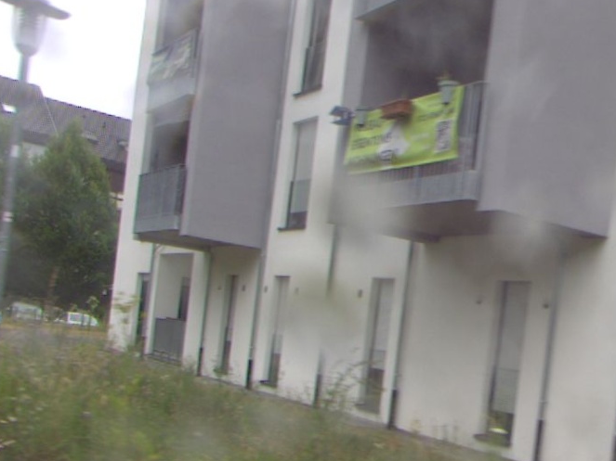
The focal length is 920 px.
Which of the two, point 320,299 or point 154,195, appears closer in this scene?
point 320,299

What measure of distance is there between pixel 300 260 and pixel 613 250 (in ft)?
32.3

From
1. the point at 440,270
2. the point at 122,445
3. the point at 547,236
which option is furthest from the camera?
the point at 440,270

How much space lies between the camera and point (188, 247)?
83.5 feet

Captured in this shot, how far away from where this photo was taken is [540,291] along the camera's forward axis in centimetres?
1283

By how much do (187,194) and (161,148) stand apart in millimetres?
3511

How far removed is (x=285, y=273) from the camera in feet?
69.3

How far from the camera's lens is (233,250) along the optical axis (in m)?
24.3

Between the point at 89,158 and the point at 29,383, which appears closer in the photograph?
the point at 29,383

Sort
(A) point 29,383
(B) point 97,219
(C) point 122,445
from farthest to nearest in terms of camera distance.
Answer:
(B) point 97,219 → (A) point 29,383 → (C) point 122,445

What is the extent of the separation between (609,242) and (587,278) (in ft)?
1.87

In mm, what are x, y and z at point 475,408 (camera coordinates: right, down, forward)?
(2514, 2592, 13811)

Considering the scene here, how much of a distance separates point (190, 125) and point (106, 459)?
1750 centimetres

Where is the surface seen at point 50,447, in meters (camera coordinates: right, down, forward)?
(-2.31, 1.95, 9.08)

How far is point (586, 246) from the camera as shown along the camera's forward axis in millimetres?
12070

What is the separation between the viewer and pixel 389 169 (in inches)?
522

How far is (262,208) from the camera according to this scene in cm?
2233

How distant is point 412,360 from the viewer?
15.7m

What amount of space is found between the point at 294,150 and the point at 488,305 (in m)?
8.97

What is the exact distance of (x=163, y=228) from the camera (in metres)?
22.7

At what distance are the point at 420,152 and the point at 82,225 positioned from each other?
50744 millimetres

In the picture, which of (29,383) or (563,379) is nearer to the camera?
(29,383)

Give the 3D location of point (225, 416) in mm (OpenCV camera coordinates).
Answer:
(-1354, 3001, 15896)
